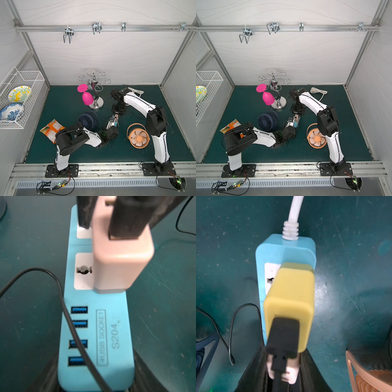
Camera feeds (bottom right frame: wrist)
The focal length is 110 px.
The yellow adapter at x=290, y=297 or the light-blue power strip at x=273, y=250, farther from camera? light-blue power strip
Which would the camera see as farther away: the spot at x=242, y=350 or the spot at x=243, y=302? spot at x=242, y=350
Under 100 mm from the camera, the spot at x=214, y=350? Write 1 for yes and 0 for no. 0
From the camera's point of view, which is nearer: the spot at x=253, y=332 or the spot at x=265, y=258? spot at x=265, y=258
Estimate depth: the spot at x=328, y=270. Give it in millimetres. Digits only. 143
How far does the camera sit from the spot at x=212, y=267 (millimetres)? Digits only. 135
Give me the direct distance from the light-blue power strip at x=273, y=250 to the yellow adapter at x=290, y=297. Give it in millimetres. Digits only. 43
